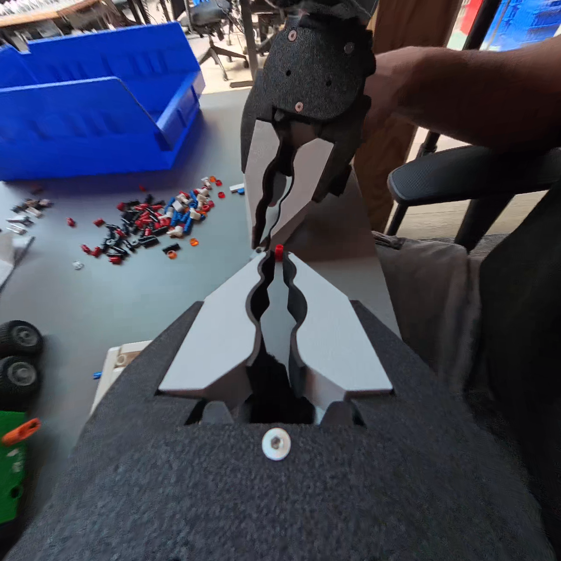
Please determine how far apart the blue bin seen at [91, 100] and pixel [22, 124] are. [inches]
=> approx 4.0in
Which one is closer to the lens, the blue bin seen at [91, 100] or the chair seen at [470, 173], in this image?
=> It looks like the blue bin is nearer.
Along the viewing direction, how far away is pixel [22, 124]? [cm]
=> 26.8cm, roughly.
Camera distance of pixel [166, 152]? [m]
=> Somewhere near 0.303m.
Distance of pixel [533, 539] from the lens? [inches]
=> 7.7in or so.
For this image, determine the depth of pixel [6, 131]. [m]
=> That's 0.276m.
